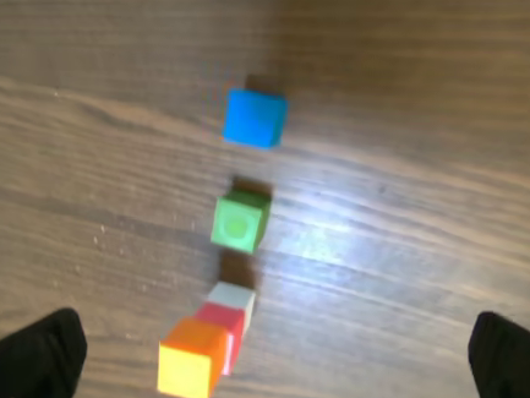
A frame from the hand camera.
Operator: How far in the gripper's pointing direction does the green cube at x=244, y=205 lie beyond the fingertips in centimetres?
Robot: Roughly 12.0 centimeters.
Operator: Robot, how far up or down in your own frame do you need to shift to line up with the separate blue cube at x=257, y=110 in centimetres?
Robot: Up 1.9 centimeters.
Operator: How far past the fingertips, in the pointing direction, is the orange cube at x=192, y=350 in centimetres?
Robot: Roughly 6.1 centimeters.
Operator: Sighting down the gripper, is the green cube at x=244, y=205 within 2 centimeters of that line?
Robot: No.
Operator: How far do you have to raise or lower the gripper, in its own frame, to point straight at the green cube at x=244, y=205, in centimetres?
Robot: Down 2.9 centimeters.
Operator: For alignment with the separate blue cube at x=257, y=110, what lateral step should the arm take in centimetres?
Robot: Left 1.3 centimeters.
